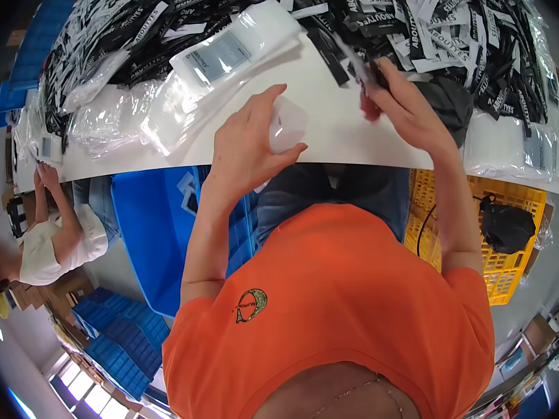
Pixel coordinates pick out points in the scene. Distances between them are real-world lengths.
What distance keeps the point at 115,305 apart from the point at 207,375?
2380mm

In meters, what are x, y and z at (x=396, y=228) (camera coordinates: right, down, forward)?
(0.281, 0.047, 0.464)

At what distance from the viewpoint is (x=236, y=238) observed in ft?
2.589

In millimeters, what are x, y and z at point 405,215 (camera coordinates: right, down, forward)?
(323, 16, 483)

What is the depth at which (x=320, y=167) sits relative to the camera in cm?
56.1

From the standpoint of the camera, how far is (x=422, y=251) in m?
0.665

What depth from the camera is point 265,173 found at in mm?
259

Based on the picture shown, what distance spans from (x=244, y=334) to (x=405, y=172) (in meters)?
0.500

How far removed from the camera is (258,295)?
9.06 inches

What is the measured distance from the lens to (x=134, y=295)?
5.720 ft

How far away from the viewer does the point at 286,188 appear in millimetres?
544

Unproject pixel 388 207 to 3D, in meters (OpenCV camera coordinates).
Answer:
(0.250, -0.004, 0.449)

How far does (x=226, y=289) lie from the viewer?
0.262m

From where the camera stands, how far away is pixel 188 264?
33.4cm
